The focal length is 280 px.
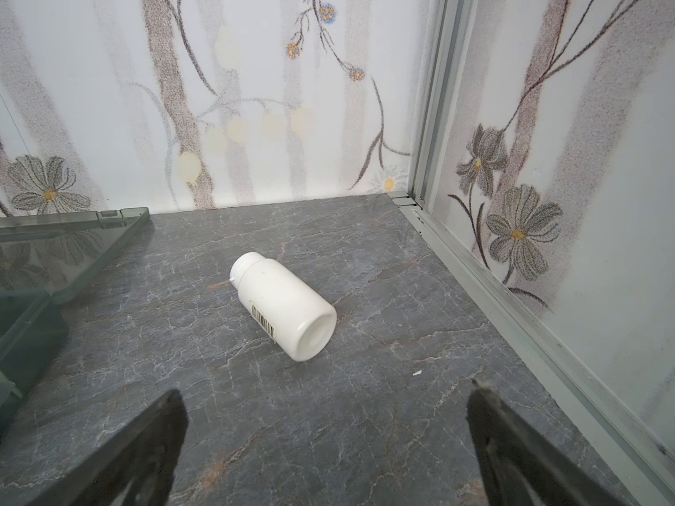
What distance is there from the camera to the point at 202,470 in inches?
7.03

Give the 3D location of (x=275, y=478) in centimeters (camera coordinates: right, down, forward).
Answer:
(-3.9, 13.0, 17.8)

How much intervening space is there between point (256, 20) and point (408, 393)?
43.8 centimetres

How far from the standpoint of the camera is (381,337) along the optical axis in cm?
26.4

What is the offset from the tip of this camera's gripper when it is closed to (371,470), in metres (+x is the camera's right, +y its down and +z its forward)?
(0.026, 0.079, 0.088)

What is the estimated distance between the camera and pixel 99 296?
0.289m

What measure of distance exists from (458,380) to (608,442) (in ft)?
0.314

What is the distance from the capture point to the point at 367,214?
45.0 centimetres

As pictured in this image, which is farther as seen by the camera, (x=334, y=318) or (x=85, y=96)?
(x=85, y=96)

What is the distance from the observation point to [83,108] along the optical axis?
36.7cm

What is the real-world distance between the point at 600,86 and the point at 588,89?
1.0cm

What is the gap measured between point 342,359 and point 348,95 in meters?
0.358

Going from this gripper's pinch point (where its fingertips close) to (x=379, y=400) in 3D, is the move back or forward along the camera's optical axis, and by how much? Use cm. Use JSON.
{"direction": "forward", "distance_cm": 12.3}

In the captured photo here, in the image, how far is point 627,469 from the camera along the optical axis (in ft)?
0.641

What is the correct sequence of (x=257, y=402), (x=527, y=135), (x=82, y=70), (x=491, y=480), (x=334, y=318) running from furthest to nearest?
(x=82, y=70), (x=527, y=135), (x=334, y=318), (x=257, y=402), (x=491, y=480)

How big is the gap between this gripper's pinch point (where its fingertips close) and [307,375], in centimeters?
14.3

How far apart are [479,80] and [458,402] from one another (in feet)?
1.170

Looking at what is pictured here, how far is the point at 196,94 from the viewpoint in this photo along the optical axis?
0.385 m

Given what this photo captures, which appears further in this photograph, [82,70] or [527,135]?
[82,70]

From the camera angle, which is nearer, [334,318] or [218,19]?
[334,318]

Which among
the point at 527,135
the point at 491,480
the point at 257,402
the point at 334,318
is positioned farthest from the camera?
the point at 527,135

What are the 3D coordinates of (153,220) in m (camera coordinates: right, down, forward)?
(-0.279, -0.046, 0.415)

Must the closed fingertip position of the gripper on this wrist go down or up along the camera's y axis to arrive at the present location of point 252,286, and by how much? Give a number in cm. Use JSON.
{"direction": "up", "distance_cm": 2.0}

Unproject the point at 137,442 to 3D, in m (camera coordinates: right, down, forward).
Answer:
(-0.055, 0.049, 0.077)

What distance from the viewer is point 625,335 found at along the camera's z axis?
0.855 feet

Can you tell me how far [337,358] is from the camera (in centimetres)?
24.4
